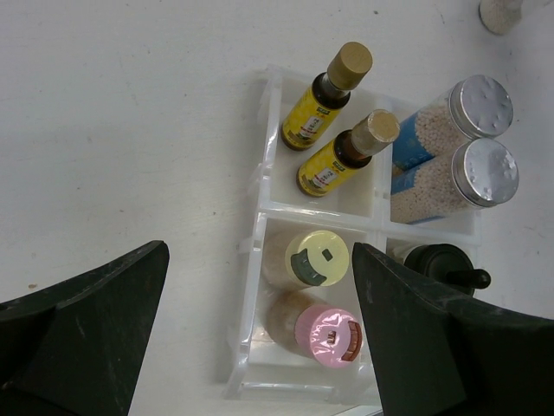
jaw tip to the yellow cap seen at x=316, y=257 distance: 138mm
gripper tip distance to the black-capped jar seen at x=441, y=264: 224mm
